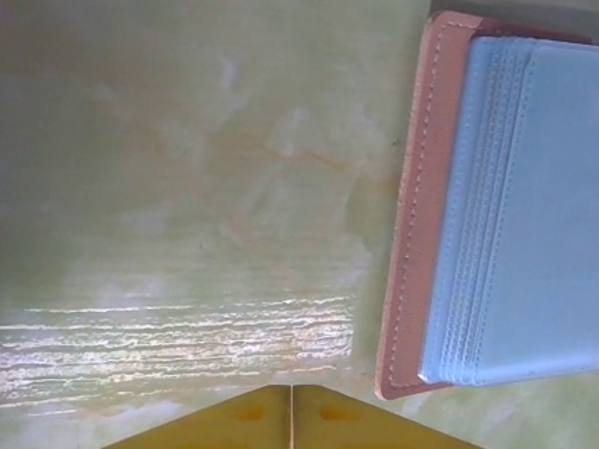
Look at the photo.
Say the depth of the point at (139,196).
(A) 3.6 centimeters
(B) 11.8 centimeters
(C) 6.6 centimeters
(B)
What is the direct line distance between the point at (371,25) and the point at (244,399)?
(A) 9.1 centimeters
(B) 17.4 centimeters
(A)
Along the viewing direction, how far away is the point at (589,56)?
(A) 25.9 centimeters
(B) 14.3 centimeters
(B)
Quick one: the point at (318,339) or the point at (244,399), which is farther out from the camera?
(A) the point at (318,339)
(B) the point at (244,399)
(A)
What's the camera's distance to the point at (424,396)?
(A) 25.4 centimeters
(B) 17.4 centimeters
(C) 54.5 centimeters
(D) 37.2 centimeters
(B)
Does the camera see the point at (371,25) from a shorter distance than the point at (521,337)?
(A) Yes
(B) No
(A)
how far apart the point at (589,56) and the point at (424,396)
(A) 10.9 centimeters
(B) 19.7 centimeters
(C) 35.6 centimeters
(A)
